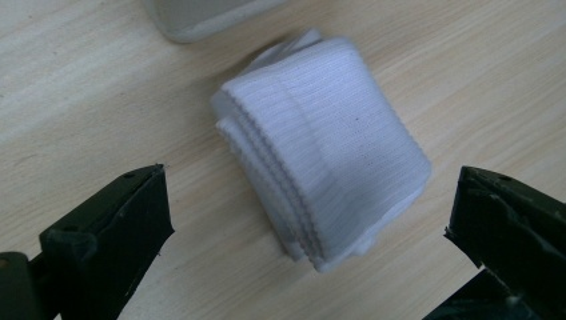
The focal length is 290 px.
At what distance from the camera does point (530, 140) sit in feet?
0.611

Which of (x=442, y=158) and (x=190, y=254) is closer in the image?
(x=190, y=254)

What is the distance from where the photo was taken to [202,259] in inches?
5.42

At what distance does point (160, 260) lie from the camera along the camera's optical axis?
0.133m

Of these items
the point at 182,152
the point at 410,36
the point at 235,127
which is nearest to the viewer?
the point at 235,127

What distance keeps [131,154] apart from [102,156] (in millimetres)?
12

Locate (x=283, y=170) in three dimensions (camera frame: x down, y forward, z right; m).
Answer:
(0.003, 0.100, 0.000)

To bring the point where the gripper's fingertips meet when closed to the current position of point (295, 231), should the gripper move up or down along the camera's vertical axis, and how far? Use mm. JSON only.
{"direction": "down", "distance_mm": 19}

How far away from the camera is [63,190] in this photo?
122mm

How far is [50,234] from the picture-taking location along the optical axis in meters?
0.056

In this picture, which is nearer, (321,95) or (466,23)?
(321,95)

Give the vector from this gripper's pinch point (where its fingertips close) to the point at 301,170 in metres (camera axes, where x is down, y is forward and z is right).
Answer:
(-0.004, -0.014, -0.003)

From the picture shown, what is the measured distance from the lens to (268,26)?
0.461ft

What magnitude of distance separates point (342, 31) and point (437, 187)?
0.341ft

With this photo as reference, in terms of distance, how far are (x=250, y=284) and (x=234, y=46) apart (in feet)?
0.382

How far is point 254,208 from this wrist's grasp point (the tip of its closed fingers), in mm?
41

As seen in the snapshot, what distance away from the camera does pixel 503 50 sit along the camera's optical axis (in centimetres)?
17.8

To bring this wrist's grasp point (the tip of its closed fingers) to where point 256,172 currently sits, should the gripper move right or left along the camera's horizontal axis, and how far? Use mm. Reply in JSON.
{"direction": "left", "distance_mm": 19}

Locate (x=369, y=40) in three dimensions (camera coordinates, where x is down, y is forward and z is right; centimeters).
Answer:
(-6.4, 15.4, 4.6)

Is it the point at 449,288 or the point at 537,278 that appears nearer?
the point at 537,278

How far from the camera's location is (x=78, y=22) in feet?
0.396

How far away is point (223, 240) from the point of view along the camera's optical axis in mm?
140

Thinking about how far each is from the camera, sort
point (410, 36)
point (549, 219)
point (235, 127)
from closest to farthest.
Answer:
point (549, 219) < point (235, 127) < point (410, 36)

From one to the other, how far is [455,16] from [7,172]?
0.774ft

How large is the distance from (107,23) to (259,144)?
3.49 inches

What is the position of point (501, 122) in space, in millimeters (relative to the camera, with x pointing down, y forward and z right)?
(-24, 179, 136)

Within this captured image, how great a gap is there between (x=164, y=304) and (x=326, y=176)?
0.098 meters
